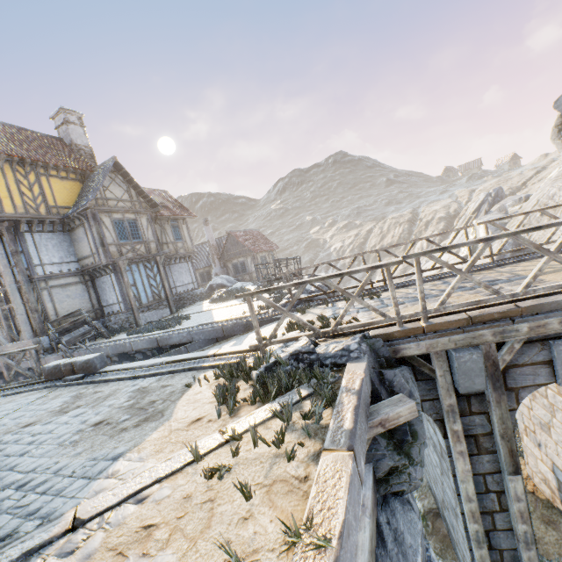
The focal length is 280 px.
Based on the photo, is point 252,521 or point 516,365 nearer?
point 252,521

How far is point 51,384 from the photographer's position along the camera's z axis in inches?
303

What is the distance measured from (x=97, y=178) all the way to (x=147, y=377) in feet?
49.4

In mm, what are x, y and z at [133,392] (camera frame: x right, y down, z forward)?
(-2940, 2221, 5617)

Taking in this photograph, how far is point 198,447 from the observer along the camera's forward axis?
3.14m

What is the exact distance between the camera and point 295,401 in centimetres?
358

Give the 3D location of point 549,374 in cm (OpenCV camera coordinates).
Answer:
(439, 153, 459)

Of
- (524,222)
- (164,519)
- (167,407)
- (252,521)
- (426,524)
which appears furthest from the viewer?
(524,222)

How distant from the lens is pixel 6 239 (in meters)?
13.9

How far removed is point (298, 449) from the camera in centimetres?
276

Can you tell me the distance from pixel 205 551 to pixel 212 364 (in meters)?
3.92

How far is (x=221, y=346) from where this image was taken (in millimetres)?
9078

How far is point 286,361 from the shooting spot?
4.45 metres

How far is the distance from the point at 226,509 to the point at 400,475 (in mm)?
2718

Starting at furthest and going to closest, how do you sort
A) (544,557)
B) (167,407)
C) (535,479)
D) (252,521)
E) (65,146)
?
(65,146) → (535,479) → (544,557) → (167,407) → (252,521)

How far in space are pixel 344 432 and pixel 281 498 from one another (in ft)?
2.71

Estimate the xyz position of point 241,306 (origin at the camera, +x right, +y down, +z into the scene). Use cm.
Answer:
(-195, 126, 1372)

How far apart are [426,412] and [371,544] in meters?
2.82

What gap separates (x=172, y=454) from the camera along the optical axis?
3209 millimetres

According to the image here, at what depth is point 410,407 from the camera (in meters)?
3.48

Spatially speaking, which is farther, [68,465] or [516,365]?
[516,365]

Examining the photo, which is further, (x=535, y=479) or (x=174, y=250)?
(x=174, y=250)

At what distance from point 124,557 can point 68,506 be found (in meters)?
1.20
